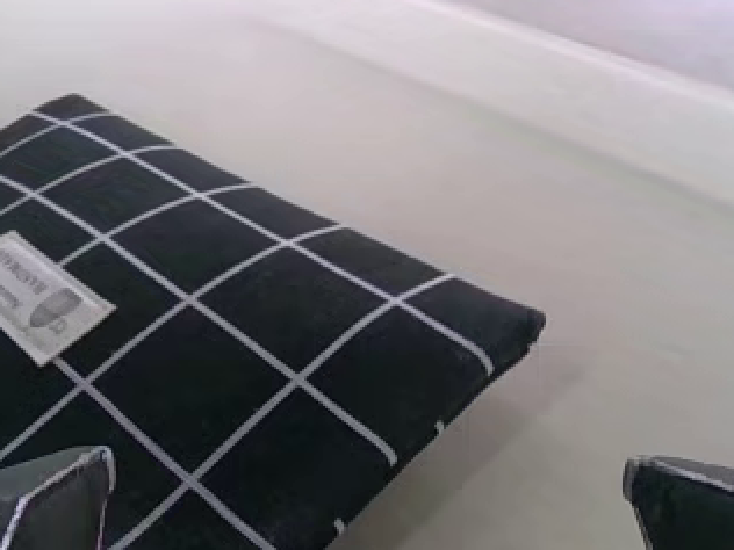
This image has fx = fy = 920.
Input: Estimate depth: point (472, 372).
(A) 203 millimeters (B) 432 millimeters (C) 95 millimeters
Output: A
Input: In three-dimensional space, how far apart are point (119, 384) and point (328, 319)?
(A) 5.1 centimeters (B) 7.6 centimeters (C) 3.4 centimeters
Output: A
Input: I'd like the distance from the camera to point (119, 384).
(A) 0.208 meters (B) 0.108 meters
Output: A
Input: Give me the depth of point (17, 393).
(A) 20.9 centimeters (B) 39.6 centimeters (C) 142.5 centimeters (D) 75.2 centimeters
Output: A
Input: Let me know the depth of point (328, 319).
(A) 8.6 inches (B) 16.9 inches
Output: A
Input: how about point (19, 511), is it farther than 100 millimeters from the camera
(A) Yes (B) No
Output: B
